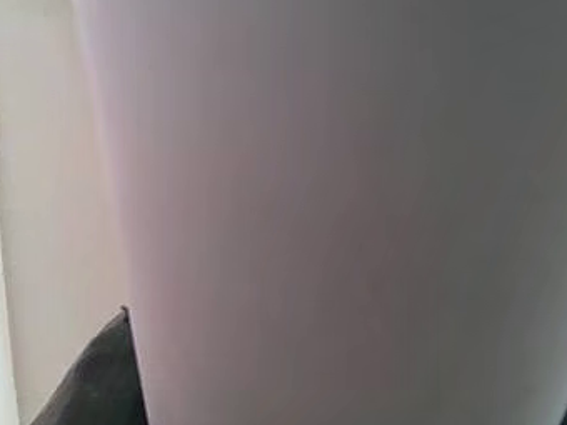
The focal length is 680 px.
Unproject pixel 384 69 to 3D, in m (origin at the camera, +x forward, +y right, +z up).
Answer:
(0.048, 0.007, 0.010)

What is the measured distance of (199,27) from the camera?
0.051m

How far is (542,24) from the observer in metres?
0.046

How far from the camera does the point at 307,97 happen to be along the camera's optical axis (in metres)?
0.050

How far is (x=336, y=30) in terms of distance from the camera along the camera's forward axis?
0.155 feet

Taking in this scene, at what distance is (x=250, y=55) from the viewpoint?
0.050 meters

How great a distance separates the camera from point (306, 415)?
0.167 feet

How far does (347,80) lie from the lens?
4.8cm

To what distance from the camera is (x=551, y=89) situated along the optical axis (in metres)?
0.048

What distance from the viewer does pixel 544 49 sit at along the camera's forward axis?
1.84 inches

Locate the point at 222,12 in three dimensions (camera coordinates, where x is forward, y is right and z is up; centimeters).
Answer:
(4.9, -0.4, 1.4)
